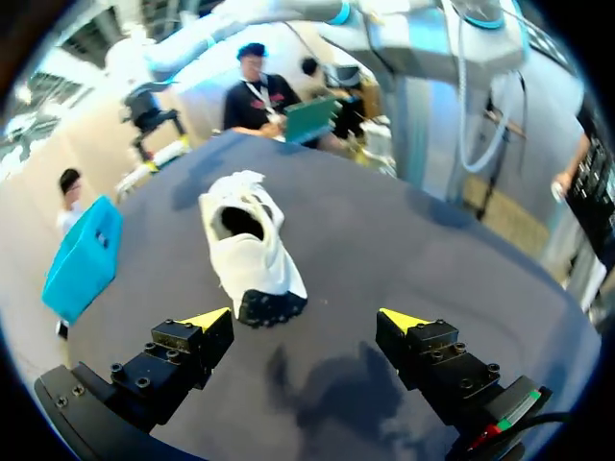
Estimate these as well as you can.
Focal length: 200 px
From the viewpoint of this photo, pixel (x=292, y=336) is 20.9 centimetres away.
From the viewpoint of this photo, pixel (x=347, y=338) is 19.7 centimetres away.
From the viewpoint of this photo, pixel (x=157, y=286) is 29.1 centimetres away.
From the viewpoint of this photo, pixel (x=239, y=367) is 18.8 centimetres away.
From the viewpoint of this photo, pixel (x=430, y=258) is 24.1 centimetres away.
From the viewpoint of this photo, pixel (x=427, y=279) is 22.2 centimetres away.
Relative to the camera, pixel (x=202, y=222) sits at a depth of 39.5 centimetres.
The distance of pixel (x=157, y=286) from pixel (x=239, y=367) is about 22.9 centimetres.
